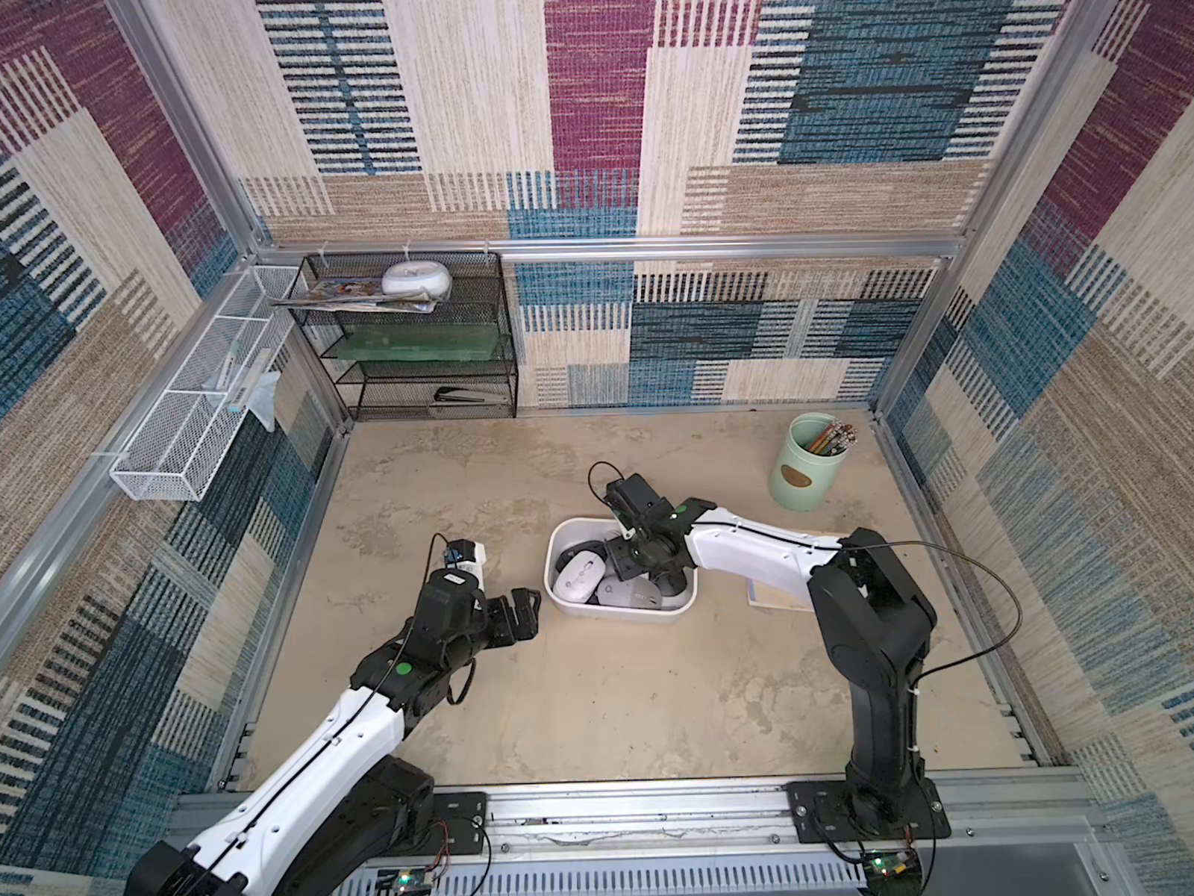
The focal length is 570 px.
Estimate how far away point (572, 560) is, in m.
0.932
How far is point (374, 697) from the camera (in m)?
0.552
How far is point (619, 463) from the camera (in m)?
1.152
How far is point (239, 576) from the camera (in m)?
0.908
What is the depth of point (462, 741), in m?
0.820
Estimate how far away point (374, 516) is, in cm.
107.0
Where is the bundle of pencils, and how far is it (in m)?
(836, 437), 0.939 m
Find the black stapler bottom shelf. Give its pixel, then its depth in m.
(464, 395), 1.105 m
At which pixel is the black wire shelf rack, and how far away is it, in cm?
(383, 372), 117.1 cm
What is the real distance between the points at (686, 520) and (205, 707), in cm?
75.1
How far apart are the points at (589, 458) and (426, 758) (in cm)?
60.2
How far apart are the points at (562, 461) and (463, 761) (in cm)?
56.0
